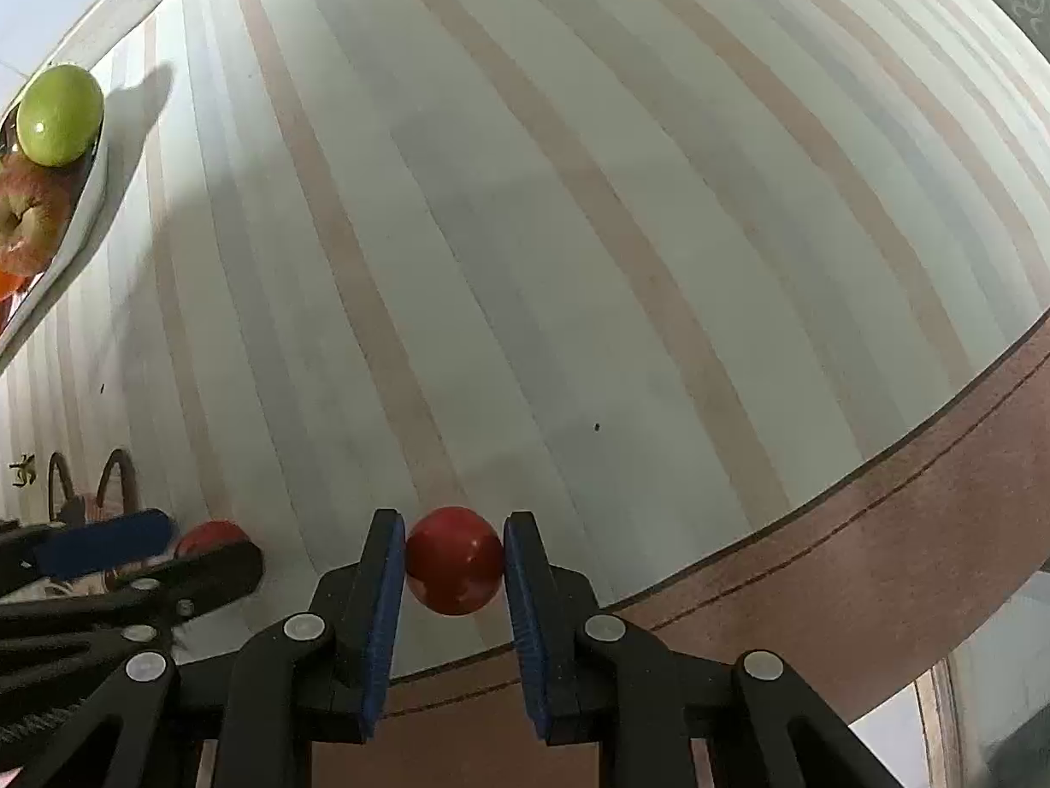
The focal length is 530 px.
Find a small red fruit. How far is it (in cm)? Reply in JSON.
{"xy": [454, 559], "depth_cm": 11.2}
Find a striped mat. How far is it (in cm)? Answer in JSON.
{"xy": [542, 196], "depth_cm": 15.7}
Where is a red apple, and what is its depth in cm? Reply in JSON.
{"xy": [25, 219], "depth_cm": 19.5}
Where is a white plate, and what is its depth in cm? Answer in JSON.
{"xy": [85, 209], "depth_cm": 22.0}
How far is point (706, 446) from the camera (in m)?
0.131
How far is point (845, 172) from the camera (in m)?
0.125
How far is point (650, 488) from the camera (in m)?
0.134
